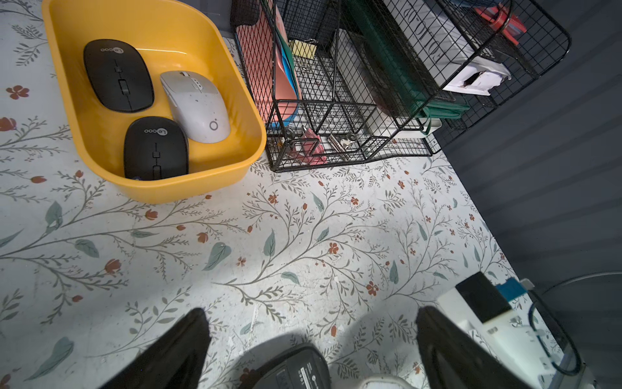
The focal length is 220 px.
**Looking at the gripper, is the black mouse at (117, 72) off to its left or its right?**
Left.

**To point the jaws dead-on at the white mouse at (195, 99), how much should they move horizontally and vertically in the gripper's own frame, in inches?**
5.4in to the left, 2.6in up.

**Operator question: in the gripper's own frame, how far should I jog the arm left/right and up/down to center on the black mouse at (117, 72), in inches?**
8.6in to the left, 3.6in up.

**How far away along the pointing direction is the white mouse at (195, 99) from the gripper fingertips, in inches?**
8.6in.

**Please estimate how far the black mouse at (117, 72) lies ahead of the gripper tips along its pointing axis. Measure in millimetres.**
215mm.

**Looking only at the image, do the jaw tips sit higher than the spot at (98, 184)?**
No.

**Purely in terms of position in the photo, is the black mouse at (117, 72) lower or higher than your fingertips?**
Higher.

